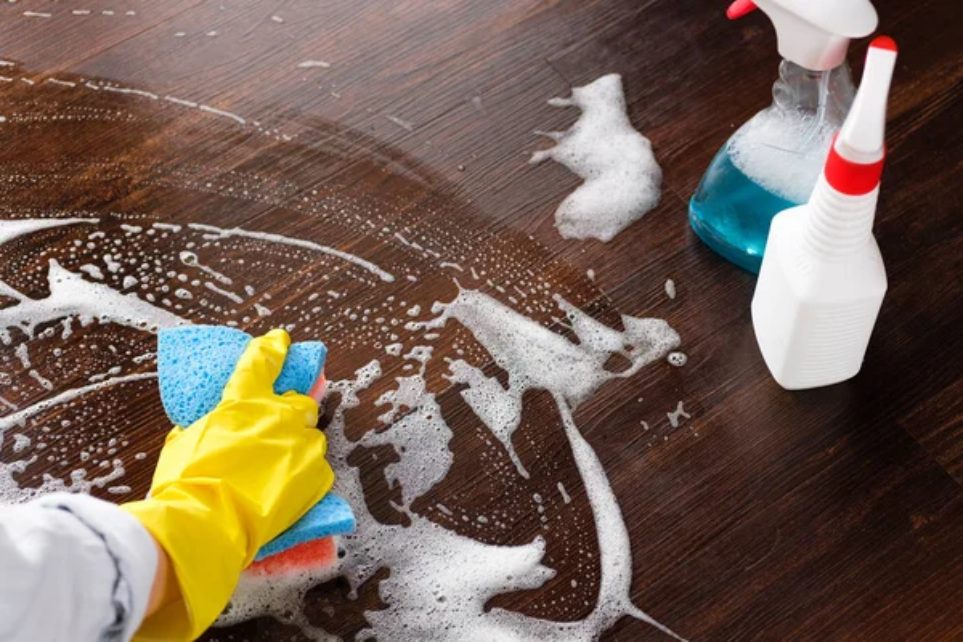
the blue sponge at 206,386 real width - 4 in
true width of the white spray bottle at 830,252 - 3 in
the blue sponge at 206,386 major axis length - 6 in
the white spray bottle at 830,252 depth from viewpoint - 44 in
